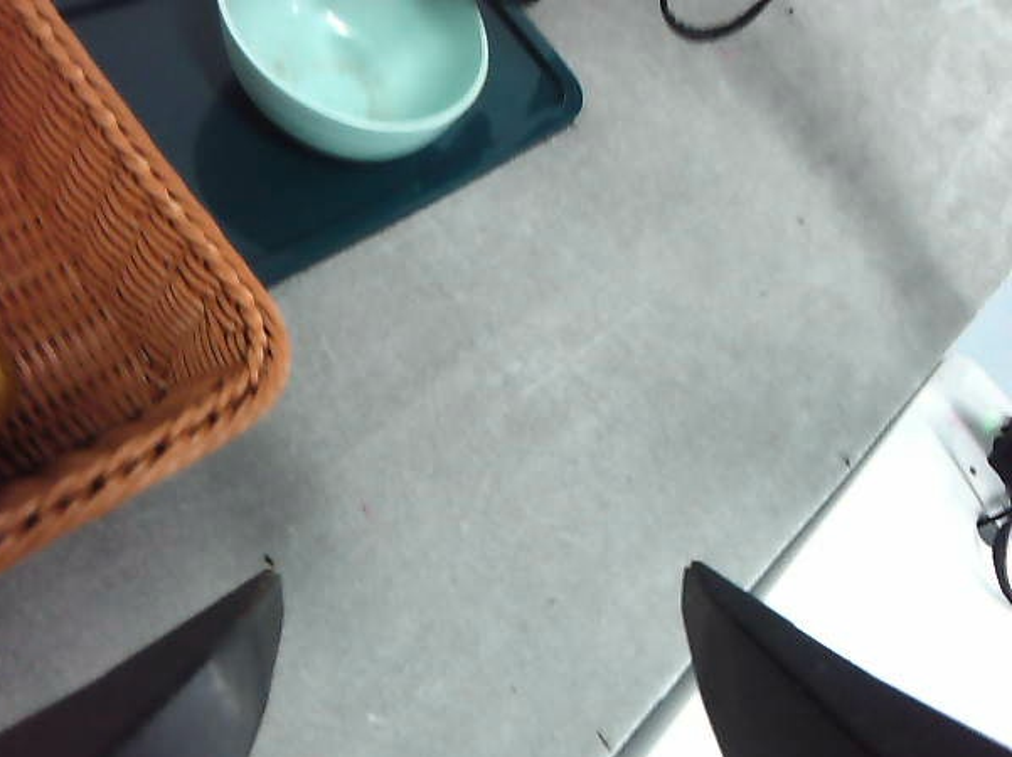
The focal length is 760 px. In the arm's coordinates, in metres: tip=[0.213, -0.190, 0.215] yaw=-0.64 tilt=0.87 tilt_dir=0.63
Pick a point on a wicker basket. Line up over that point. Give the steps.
Wicker basket: pixel (142, 332)
Where the gripper would land: (319, 700)
Offset right in the picture: about -0.084 m
Offset up in the picture: about 0.128 m
Picture right, in the arm's axes = (cos(yaw), sin(yaw)) = (cos(-0.64), sin(-0.64)) = (0.802, -0.597)
Picture up, in the arm's axes = (-sin(yaw), cos(yaw)) = (0.597, 0.802)
Move = offset right * picture right + offset up * picture up = -0.084 * (0.802, -0.597) + 0.128 * (0.597, 0.802) = (0.009, 0.153) m
New position = tip + move = (0.213, -0.190) + (0.009, 0.153) = (0.222, -0.037) m
Length of the move = sqrt(0.009^2 + 0.153^2) = 0.153 m
Lined up before the move (within 0.02 m)? 0.153 >= 0.02, so no
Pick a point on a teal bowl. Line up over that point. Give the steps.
Teal bowl: pixel (366, 79)
Where the gripper would land: (319, 700)
Offset right in the picture: about -0.008 m (measured in the arm's xy plane; from this camera angle, the point appears right of the landing spot)
Offset up in the picture: about 0.298 m
Picture right, in the arm's axes = (cos(yaw), sin(yaw)) = (cos(-0.64), sin(-0.64)) = (0.802, -0.597)
Picture up, in the arm's axes = (-sin(yaw), cos(yaw)) = (0.597, 0.802)
Move = offset right * picture right + offset up * picture up = -0.008 * (0.802, -0.597) + 0.298 * (0.597, 0.802) = (0.171, 0.244) m
New position = tip + move = (0.213, -0.190) + (0.171, 0.244) = (0.384, 0.054) m
Length of the move = sqrt(0.171^2 + 0.244^2) = 0.298 m
Lined up before the move (within 0.02 m)? 0.298 >= 0.02, so no
